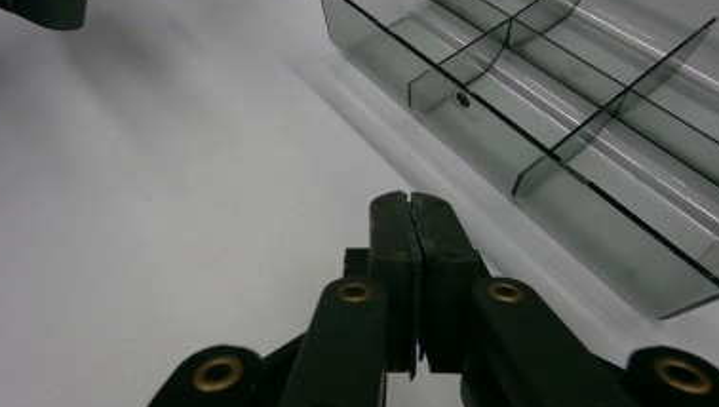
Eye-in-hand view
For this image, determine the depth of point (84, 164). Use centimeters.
20.0 centimeters
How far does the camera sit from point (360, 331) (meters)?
0.061 meters
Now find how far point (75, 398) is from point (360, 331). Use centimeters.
14.0 centimeters
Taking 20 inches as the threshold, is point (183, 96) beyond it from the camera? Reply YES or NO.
NO
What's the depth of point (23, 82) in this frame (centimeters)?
23.5 centimeters
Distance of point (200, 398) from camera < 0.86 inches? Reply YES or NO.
NO
